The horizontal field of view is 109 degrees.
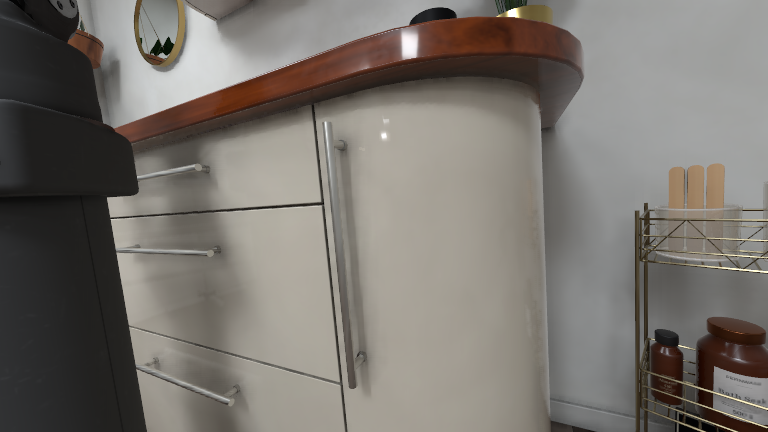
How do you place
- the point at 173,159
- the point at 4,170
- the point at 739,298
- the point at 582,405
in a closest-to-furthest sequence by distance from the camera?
the point at 4,170, the point at 173,159, the point at 739,298, the point at 582,405

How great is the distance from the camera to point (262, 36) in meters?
1.163

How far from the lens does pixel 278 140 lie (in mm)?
432

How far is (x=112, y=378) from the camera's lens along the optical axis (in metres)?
0.363

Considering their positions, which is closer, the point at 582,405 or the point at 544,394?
the point at 544,394

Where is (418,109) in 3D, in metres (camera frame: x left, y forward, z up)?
(-0.043, 0.345, 0.132)

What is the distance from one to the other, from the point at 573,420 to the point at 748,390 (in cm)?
51.3

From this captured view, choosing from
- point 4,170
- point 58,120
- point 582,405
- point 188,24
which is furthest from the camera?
point 188,24

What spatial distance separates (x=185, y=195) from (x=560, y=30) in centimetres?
66.8

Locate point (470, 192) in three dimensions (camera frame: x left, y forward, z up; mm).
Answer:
(-111, 356, 30)

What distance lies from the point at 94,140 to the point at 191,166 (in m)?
0.135

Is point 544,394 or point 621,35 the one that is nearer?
point 544,394

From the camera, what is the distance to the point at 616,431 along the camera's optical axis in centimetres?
77.0

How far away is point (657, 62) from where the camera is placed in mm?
658

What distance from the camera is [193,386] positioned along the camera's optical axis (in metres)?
0.557

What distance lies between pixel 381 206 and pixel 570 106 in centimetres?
68.2

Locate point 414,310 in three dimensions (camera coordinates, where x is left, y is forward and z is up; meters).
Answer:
(-0.041, 0.372, -0.127)

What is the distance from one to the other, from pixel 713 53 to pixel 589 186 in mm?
359

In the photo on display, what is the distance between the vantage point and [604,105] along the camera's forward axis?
70.9 cm

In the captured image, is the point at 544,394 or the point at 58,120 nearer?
the point at 58,120

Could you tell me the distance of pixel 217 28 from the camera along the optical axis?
4.169 feet

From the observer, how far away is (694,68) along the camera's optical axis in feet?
2.076

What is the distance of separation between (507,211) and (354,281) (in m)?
0.234
